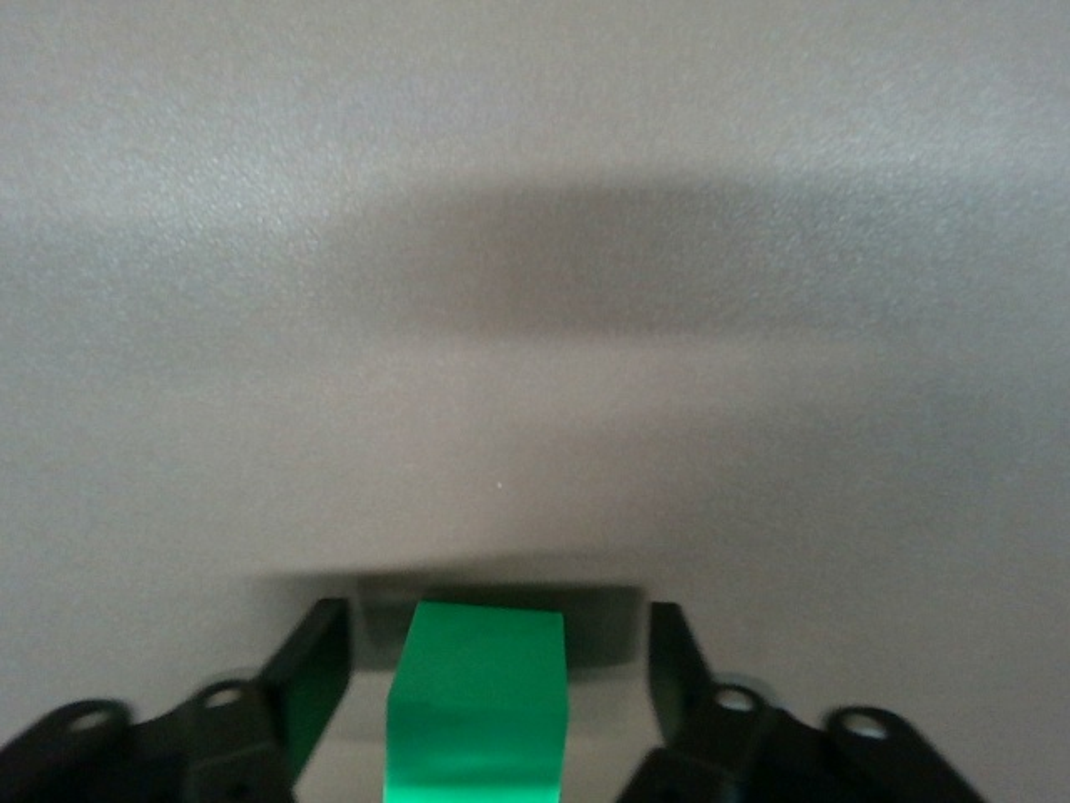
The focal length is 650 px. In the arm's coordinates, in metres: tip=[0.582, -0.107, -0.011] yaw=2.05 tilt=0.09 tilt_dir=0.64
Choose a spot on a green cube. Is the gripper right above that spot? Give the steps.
Green cube: at (480, 703)
Where the gripper would land: (499, 653)
Gap right in the picture ≈ -0.001 m
Gap up in the picture ≈ 0.013 m (measured parallel to the ground, though from here the point appears below the landing spot)
Picture right, in the arm's axes = (cos(yaw), sin(yaw)) = (cos(2.05), sin(2.05)) = (-0.461, 0.887)
Picture up, in the arm's axes = (-sin(yaw), cos(yaw)) = (-0.887, -0.461)
Move = gap right × picture right + gap up × picture up = -0.001 × (-0.461, 0.887) + 0.013 × (-0.887, -0.461) = (-0.011, -0.007) m
Target = tip + move = (0.582, -0.107) + (-0.011, -0.007) = (0.571, -0.114) m
Length of the move = √((-0.011)² + (-0.007)²) = 0.013 m
Lined up (within 0.02 m)? 0.013 < 0.02, so yes
